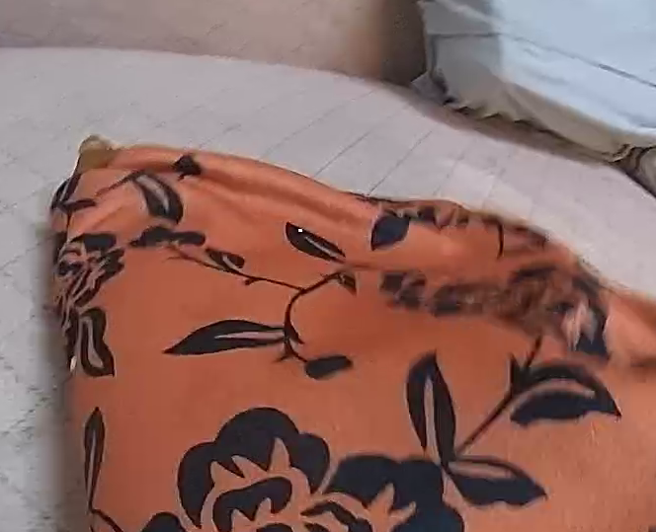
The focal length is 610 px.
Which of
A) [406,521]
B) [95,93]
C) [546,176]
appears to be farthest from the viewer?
[546,176]

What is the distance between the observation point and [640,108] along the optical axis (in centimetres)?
53.7

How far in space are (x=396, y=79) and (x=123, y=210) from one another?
1.405ft

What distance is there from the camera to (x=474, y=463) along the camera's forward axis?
0.129 m

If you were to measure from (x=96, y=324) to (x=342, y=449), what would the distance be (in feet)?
0.281

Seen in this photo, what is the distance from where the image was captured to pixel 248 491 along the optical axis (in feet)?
0.402

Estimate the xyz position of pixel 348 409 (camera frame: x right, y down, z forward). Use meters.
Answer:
(0.005, 0.033, 0.138)

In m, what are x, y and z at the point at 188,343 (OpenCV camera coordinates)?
(-0.037, 0.021, 0.158)

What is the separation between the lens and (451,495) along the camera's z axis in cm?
12.3

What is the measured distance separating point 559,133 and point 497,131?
0.060m

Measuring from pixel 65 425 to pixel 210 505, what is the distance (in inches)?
3.93

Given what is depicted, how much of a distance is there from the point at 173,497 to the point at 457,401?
0.070 metres

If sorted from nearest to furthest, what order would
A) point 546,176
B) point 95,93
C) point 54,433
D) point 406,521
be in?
point 406,521
point 54,433
point 95,93
point 546,176

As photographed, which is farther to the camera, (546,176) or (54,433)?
(546,176)

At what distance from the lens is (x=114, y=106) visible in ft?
1.305

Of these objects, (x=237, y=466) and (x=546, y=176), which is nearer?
(x=237, y=466)

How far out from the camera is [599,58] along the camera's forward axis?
0.505m

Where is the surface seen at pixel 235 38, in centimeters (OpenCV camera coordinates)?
(-7.3, -21.1, 52.9)

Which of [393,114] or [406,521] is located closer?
[406,521]

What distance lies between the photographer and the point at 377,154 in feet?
1.434

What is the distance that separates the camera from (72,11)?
0.476 m

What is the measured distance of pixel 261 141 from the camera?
403 mm
